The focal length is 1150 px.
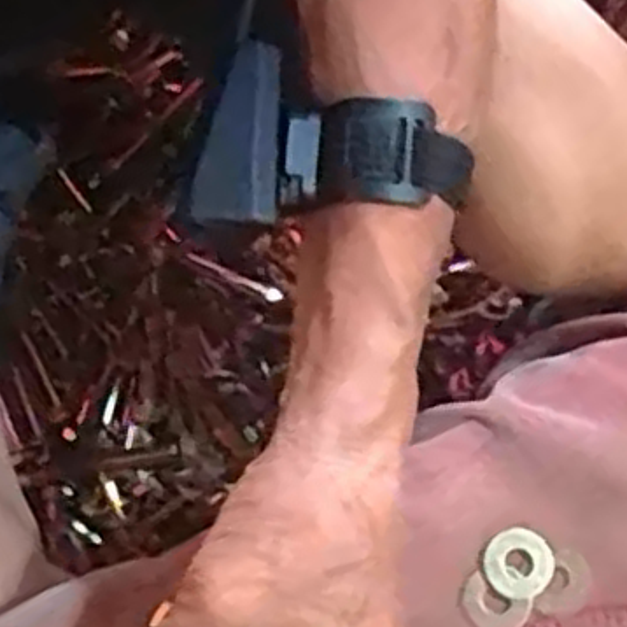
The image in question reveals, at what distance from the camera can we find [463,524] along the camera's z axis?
42.2cm

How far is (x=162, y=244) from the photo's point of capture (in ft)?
2.412

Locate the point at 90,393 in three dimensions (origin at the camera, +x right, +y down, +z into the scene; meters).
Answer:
(-0.138, 0.049, 0.724)

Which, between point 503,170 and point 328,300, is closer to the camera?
point 328,300

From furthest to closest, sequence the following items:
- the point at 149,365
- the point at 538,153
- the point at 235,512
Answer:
the point at 149,365 → the point at 538,153 → the point at 235,512

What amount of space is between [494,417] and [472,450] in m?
0.015

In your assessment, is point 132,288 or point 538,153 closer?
point 538,153

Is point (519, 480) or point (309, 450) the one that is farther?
point (519, 480)

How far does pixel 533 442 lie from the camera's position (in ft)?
1.406

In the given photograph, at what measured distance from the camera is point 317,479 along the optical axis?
36.2 cm

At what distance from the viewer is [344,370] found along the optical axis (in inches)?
14.72

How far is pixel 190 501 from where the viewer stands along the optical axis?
0.764 meters

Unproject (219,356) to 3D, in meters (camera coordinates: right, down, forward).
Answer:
(-0.059, 0.027, 0.735)

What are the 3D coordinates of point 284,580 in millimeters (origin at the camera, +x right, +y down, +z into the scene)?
(-8, 79, 346)

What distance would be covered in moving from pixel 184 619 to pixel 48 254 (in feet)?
1.420

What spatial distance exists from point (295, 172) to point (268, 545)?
12.8 cm

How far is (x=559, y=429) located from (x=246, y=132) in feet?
0.527

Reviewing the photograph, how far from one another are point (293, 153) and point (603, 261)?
0.408 ft

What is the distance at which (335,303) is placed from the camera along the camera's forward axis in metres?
0.381

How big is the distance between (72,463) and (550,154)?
1.412 ft

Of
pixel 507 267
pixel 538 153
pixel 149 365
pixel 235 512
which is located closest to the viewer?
pixel 235 512

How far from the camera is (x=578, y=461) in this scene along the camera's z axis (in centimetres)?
42.7

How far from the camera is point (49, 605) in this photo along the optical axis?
45.2 centimetres
